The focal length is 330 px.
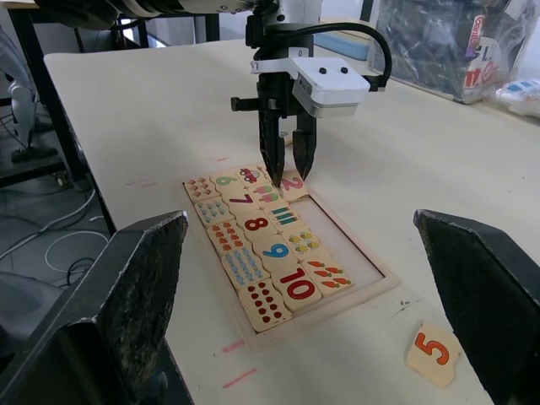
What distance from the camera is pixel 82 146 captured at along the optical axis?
402 millimetres

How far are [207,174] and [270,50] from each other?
14.9cm

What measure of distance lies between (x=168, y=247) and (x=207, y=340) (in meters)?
0.150

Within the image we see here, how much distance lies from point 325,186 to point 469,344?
282mm

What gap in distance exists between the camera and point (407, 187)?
36.0 cm

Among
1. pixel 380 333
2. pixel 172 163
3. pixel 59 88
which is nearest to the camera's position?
pixel 380 333

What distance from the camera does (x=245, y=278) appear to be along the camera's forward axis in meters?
0.250

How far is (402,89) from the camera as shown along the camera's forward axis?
627mm

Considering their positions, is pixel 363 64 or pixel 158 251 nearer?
pixel 158 251

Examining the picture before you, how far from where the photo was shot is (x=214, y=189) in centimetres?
33.5

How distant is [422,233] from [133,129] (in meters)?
0.421

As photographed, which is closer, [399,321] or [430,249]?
[430,249]

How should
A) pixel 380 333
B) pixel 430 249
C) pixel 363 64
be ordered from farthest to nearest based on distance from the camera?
pixel 363 64, pixel 380 333, pixel 430 249

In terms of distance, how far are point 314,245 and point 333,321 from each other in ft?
0.234

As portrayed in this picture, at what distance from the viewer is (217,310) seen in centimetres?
23.0

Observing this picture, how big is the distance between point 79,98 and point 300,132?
38.5 cm

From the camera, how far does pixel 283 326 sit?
0.727 ft

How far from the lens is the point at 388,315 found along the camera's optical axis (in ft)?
0.764

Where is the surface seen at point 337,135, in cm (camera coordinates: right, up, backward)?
(9.6, 8.7, -45.1)

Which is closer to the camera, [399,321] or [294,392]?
[294,392]

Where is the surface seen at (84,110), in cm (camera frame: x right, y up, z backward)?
(-26.9, 12.9, -48.0)

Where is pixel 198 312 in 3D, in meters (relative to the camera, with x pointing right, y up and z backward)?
(-0.048, -0.079, -0.229)

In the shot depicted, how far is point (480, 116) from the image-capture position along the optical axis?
1.795 feet
